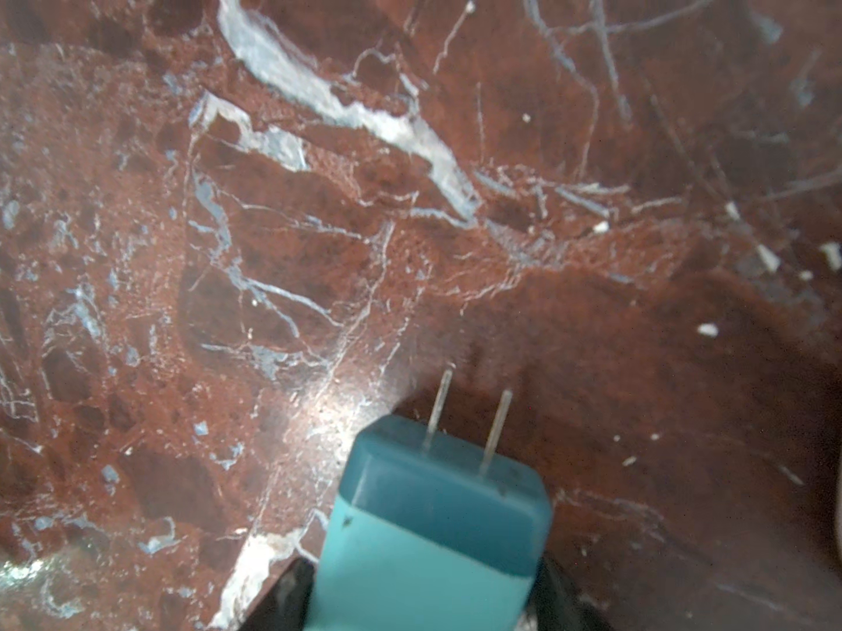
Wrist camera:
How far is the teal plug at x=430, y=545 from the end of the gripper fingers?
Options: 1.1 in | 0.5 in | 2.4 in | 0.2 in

1.1 in

